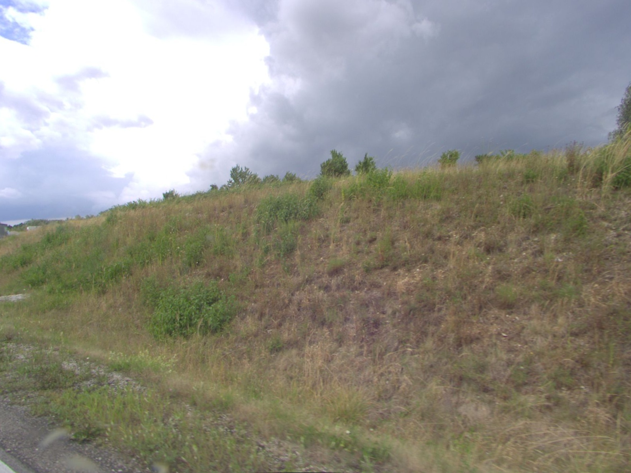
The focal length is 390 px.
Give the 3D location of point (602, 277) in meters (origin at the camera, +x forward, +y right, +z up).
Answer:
(5.26, 3.78, -0.52)

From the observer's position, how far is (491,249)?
6.45 m

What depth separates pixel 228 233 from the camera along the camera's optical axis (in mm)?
10441

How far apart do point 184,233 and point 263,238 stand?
10.8ft

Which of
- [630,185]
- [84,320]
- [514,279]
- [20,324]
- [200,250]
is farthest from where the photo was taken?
[200,250]

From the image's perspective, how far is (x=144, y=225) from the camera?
1324 centimetres

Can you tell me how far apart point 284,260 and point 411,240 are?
2490 millimetres

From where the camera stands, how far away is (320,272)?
751 cm

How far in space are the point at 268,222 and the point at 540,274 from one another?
5.95 metres

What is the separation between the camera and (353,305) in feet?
20.7

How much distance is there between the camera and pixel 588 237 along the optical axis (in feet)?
18.8

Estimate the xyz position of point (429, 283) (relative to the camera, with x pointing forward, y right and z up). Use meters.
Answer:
(6.09, 1.77, -0.71)

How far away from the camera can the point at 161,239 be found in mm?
11139

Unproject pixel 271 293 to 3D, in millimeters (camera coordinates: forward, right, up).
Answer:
(7293, -831, -1033)

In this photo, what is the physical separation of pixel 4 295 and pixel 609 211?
1483 centimetres

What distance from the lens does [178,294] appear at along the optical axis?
8321mm

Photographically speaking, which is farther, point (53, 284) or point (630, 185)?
point (53, 284)

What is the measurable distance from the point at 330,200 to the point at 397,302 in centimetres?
404

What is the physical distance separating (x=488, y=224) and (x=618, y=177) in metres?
2.12

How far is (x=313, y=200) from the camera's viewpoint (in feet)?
31.1

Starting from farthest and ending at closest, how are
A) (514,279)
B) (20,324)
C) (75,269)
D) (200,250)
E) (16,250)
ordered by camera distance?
(16,250) > (75,269) > (200,250) > (20,324) > (514,279)

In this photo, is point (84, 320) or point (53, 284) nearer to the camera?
point (84, 320)

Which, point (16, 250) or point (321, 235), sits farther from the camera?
point (16, 250)
